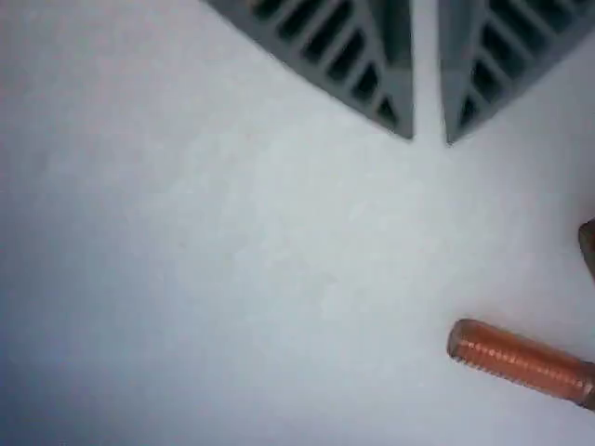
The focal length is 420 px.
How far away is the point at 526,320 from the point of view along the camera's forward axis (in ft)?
0.548

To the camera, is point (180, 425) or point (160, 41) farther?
point (160, 41)

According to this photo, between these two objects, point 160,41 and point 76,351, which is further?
point 160,41

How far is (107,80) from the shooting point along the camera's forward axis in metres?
0.248

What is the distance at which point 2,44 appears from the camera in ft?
0.849

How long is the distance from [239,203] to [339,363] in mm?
89

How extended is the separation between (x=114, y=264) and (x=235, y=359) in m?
0.076

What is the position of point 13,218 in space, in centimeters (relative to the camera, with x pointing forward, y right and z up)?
(21.8, -14.7, 0.3)

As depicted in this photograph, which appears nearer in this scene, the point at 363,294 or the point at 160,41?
the point at 363,294

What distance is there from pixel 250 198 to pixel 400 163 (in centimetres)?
7.6

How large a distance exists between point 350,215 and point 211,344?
0.278 ft

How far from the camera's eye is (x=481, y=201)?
0.633ft

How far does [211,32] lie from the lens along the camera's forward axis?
25.3 centimetres

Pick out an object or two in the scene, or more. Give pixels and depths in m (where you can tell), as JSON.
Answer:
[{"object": "white paper", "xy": [233, 280], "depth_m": 0.189}, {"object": "copper bolt", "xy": [521, 365]}]

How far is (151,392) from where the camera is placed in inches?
6.72

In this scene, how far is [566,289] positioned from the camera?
0.560ft

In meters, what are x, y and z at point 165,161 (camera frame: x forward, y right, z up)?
(0.224, -0.070, 0.033)

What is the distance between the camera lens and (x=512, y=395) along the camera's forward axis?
0.155m
